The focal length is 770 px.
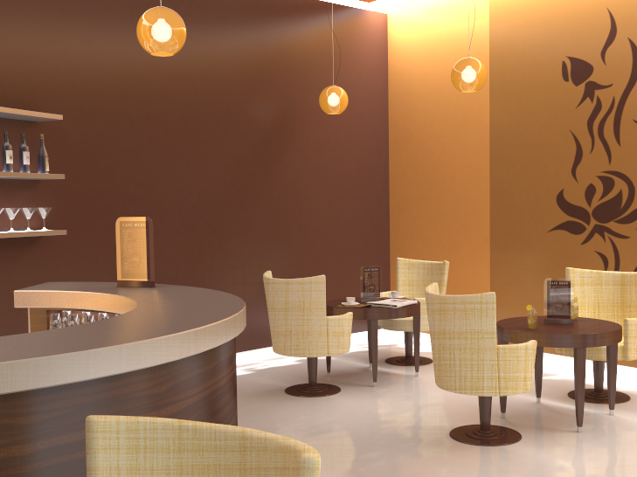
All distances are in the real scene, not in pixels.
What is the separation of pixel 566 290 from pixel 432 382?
170cm

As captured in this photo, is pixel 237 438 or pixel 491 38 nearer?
pixel 237 438

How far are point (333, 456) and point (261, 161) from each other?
3894 mm

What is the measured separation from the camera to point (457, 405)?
598 cm

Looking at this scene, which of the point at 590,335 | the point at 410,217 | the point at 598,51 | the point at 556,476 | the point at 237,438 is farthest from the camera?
the point at 410,217

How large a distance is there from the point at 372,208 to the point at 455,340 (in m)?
4.26

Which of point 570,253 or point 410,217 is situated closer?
point 570,253

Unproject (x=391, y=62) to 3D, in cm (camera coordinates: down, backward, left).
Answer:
(-206, -907, -86)

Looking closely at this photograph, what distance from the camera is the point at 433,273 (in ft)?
25.8

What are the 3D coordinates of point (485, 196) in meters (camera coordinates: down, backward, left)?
(-0.44, -8.04, -1.74)

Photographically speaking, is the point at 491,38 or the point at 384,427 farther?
the point at 491,38

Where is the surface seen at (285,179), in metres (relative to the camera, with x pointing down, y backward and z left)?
(-0.62, -8.20, 0.35)

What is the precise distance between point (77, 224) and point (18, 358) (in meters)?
4.09

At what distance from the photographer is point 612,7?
22.4 ft

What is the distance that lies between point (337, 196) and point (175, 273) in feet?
7.48

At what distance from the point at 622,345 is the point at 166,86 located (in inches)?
177

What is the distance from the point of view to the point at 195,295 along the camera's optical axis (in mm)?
4086

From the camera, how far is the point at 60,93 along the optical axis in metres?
6.20

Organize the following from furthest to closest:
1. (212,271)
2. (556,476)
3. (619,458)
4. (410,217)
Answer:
(410,217) → (212,271) → (619,458) → (556,476)

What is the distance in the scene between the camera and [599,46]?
22.8 feet

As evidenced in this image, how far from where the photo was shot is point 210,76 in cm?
751

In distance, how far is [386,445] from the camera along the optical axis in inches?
197

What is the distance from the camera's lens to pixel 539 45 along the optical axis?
7.45 m
